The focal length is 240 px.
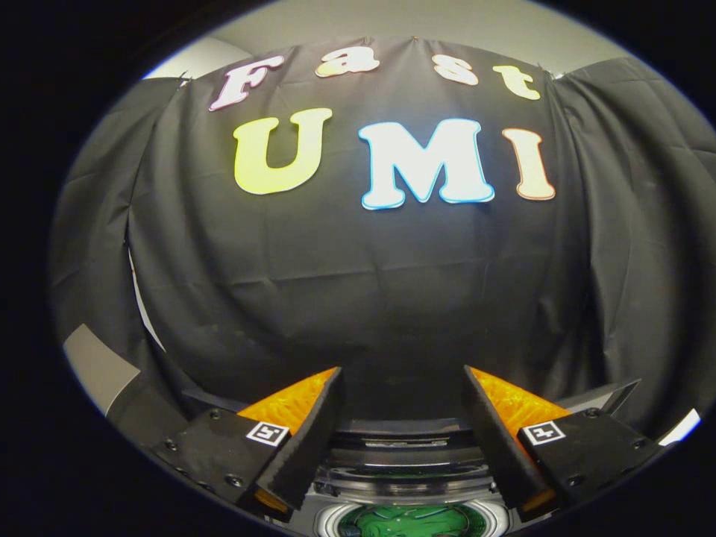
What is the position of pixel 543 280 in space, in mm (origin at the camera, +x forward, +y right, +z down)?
(626, 594, 40)

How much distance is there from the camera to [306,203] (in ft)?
2.216

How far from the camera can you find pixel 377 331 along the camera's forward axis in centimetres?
69.6

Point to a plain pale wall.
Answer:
(446, 22)

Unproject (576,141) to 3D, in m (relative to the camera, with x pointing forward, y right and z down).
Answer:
(0.498, 0.751, -0.573)

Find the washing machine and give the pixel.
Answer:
(401,477)

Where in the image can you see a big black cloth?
(401, 283)

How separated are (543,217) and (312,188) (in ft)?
2.341

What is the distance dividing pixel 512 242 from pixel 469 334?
1.158ft

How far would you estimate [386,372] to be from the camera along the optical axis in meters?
0.718

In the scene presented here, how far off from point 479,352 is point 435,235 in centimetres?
45.7

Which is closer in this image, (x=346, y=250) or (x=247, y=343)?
(x=346, y=250)

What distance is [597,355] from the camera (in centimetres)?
43.0

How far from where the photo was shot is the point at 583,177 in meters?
0.497

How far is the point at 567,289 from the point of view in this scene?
22.93 inches

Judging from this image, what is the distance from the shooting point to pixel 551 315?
2.064 ft

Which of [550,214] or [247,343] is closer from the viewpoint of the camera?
[550,214]

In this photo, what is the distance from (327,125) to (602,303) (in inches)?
40.65

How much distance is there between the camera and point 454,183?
591 mm

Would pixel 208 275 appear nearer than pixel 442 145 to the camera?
No
